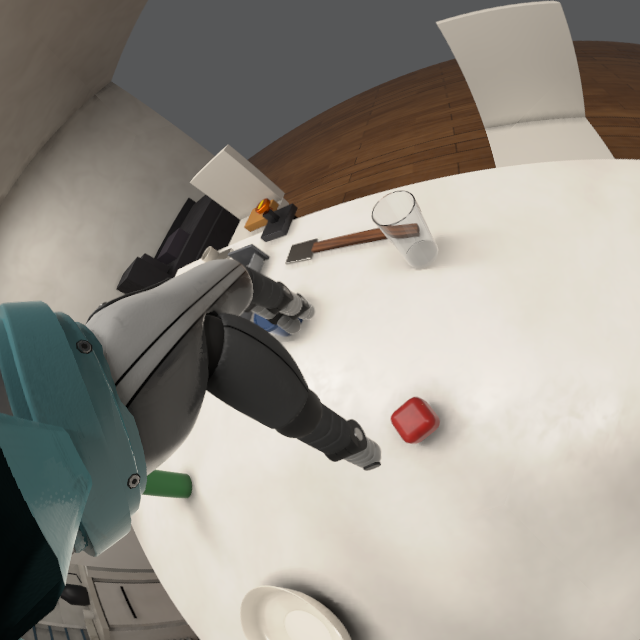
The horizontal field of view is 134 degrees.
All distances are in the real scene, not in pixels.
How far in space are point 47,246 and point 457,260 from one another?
3.705 m

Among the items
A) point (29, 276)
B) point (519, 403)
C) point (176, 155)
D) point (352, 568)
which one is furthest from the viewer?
point (176, 155)

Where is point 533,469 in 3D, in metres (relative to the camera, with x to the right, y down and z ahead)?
(0.248, 0.173, 0.214)

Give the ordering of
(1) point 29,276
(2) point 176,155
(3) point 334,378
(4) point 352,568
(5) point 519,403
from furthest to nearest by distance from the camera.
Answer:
(2) point 176,155 → (1) point 29,276 → (3) point 334,378 → (4) point 352,568 → (5) point 519,403

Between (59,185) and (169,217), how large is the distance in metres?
1.638

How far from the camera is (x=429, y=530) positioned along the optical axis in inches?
10.06

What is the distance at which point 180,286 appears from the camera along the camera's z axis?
0.269 feet

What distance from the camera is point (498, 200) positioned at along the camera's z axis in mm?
374

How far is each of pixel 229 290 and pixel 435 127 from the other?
2.488 metres

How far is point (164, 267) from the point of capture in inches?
92.13

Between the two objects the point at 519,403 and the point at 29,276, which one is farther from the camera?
the point at 29,276

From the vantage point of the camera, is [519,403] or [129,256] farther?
[129,256]

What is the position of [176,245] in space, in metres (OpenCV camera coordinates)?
(-1.464, -0.760, 2.451)

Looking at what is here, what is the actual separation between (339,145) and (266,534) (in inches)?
125.90

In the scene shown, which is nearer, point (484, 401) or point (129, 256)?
point (484, 401)

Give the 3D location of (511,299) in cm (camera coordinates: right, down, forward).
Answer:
(26.5, -2.8, 31.3)

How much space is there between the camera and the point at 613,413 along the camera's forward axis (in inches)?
6.66

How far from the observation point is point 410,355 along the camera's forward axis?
1.259ft

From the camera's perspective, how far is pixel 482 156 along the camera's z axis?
4.406 feet

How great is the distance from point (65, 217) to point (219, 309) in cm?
371.2

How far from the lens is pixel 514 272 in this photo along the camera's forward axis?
0.321 metres

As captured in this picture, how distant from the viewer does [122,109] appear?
2.273 meters

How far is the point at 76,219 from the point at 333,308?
3.515 m
